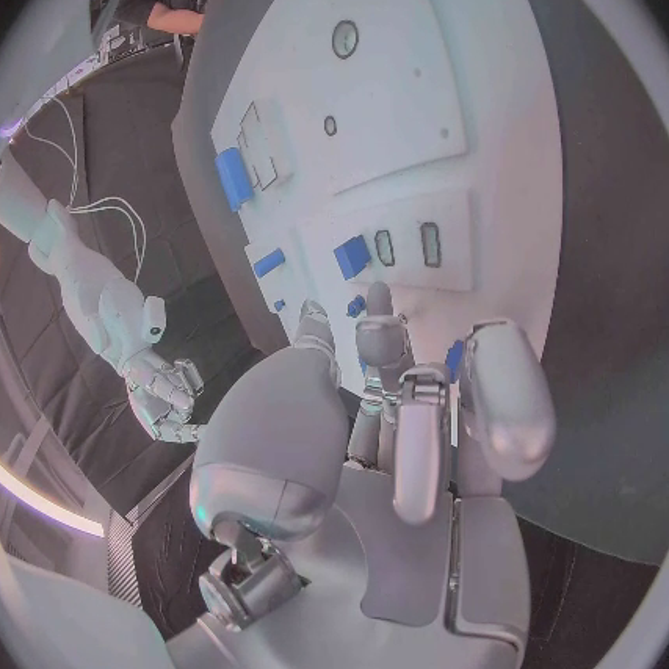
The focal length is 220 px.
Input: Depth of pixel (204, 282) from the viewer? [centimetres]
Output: Measured from the camera, pixel (204, 282) is 96.9 cm away.
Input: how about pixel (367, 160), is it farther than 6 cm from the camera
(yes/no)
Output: Yes
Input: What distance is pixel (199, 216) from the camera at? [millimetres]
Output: From the lens, pixel (199, 216) is about 504 mm away.
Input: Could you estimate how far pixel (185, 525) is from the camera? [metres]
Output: Along the camera's viewing axis, pixel (185, 525) is 0.699 m out.
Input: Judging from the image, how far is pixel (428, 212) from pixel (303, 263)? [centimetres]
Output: Between pixel (428, 212) and pixel (303, 263), the distance is 15.9 cm.
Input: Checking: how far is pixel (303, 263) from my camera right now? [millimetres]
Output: From where the picture was taken, pixel (303, 263) is about 242 mm away.
